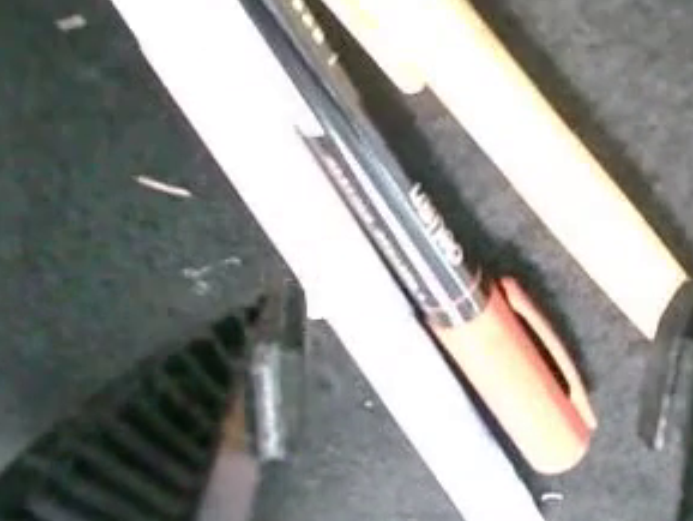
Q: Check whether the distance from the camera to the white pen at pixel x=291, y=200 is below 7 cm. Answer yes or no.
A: no
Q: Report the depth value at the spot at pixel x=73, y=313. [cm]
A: 19.8
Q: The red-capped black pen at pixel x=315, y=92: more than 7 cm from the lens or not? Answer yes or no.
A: yes
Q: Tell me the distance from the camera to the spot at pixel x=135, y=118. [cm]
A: 17.1
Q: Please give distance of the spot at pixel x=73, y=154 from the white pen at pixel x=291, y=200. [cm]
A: 3.7
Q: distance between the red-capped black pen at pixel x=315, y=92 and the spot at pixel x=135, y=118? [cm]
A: 3.0
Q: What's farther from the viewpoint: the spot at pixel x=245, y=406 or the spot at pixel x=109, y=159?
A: spot at pixel x=109, y=159
